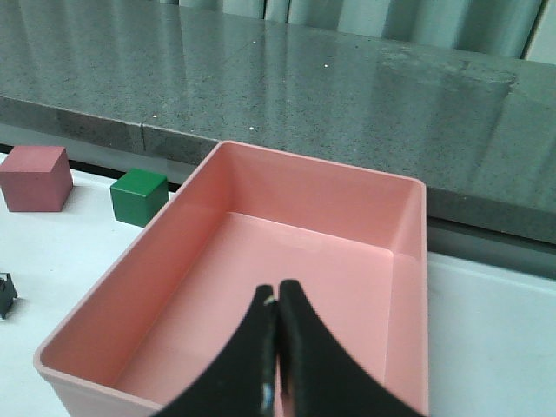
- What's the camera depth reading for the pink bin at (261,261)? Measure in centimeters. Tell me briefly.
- 47.2 cm.
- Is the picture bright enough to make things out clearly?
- Yes, it's well lit
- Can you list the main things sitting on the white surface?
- A pink bin, a reddish block, a green block and a small dark object
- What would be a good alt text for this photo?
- A dark gripper reaches over an empty pink bin on a white surface, with two colored blocks nearby.
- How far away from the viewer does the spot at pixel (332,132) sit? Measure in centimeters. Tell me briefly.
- Close to 56.1 cm.
